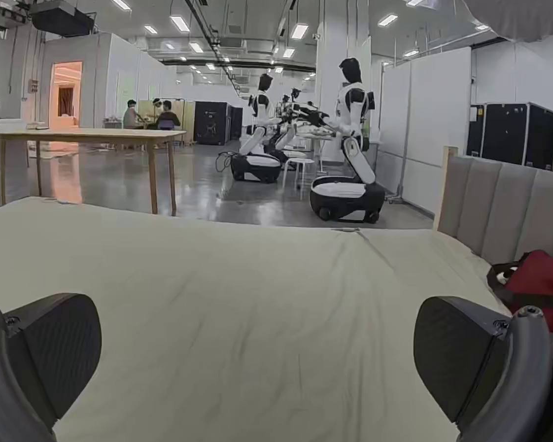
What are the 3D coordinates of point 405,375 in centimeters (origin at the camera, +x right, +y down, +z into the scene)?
(23.1, 28.9, 43.5)

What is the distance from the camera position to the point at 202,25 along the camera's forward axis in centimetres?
627.5

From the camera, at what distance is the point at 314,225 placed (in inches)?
98.72

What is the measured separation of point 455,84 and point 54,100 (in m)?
8.76

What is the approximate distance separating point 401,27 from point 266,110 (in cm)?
660.0

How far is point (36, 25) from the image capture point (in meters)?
3.76

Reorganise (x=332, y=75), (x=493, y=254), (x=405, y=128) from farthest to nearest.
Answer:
(x=332, y=75)
(x=405, y=128)
(x=493, y=254)

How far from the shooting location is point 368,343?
524 millimetres

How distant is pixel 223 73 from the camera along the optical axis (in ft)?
23.82

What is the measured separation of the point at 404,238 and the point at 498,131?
3.73 m

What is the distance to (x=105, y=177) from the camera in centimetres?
376.0

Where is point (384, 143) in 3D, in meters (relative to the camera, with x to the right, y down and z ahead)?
(1.557, -1.053, 3.693)

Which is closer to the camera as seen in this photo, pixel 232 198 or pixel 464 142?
pixel 464 142

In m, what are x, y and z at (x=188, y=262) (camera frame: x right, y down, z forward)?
(-0.251, 0.127, 0.787)

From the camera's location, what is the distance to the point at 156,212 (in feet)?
6.40

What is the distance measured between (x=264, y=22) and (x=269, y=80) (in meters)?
5.25

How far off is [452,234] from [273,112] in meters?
3.43

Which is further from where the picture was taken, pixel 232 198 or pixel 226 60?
pixel 226 60

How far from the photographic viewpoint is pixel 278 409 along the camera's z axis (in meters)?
0.38

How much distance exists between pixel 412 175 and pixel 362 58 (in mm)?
1696

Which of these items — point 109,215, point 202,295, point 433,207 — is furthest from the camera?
point 433,207

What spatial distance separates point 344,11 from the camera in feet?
15.87

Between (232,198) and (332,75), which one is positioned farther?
(332,75)
